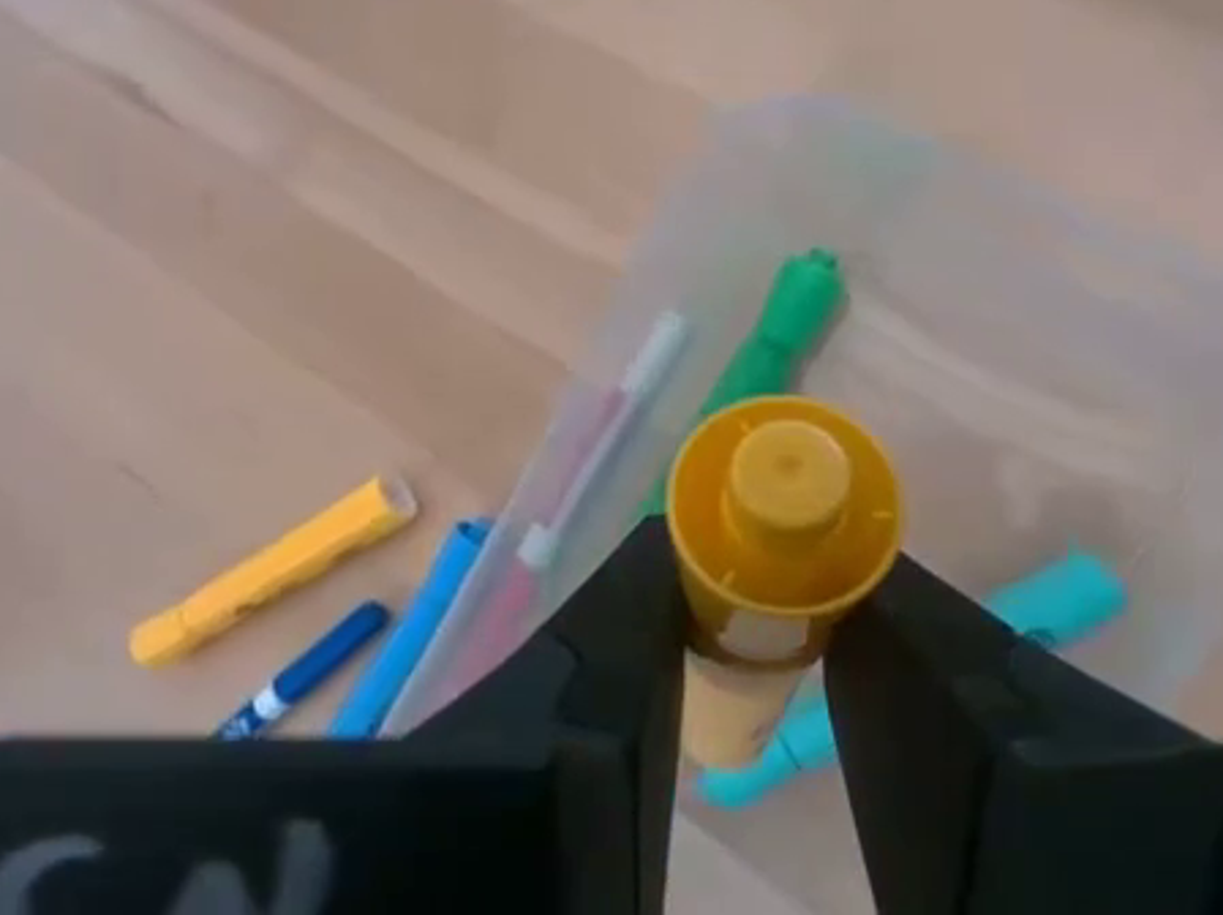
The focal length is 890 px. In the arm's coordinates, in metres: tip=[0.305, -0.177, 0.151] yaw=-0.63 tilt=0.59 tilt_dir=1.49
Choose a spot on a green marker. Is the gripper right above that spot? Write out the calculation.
Green marker: at (774, 344)
Spot straight below the gripper: (881, 553)
Error right in the image: about -0.025 m
Error up in the image: about 0.058 m
Image right, in the arm's axes = (cos(yaw), sin(yaw)) = (cos(-0.63), sin(-0.63)) = (0.808, -0.589)
Image up, in the arm's axes = (-sin(yaw), cos(yaw)) = (0.589, 0.808)
Move = error right * image right + error up * image up = -0.025 * (0.808, -0.589) + 0.058 * (0.589, 0.808) = (0.014, 0.062) m
New position = tip + move = (0.305, -0.177) + (0.014, 0.062) = (0.319, -0.115) m
Length of the move = sqrt(0.014^2 + 0.062^2) = 0.064 m
Lined up (within 0.02 m)? 0.064 >= 0.02, so no
